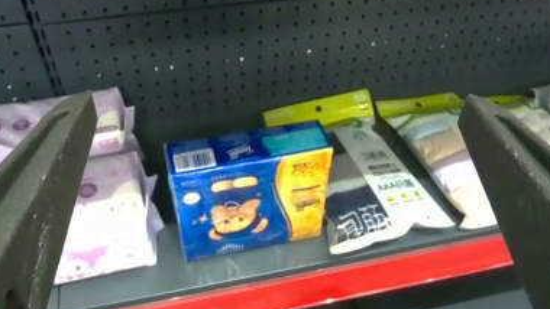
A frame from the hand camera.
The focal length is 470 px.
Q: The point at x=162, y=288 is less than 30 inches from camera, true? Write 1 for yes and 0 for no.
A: 1
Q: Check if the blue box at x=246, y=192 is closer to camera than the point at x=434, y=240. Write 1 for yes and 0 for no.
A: 1
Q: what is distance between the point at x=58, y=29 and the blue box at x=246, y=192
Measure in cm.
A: Approximately 31.4 centimeters.
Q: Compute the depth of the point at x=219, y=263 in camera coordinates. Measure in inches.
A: Approximately 21.1 inches.
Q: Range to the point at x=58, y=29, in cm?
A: Approximately 55.1 centimeters.
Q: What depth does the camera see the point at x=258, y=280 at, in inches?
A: Approximately 20.7 inches.
